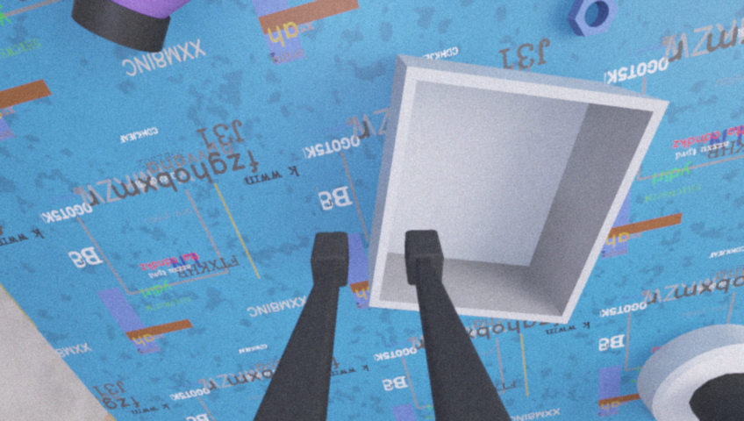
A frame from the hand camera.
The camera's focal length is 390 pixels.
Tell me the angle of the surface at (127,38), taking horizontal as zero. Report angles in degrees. 36°
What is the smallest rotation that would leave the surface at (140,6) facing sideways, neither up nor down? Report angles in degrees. 39°
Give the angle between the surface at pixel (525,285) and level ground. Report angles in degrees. 90°
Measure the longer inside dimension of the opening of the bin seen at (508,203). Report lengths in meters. 0.102 metres
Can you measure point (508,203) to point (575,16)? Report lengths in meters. 0.093 metres
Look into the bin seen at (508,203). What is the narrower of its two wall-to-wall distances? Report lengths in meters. 0.092 metres
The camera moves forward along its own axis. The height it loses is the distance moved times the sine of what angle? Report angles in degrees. 63°
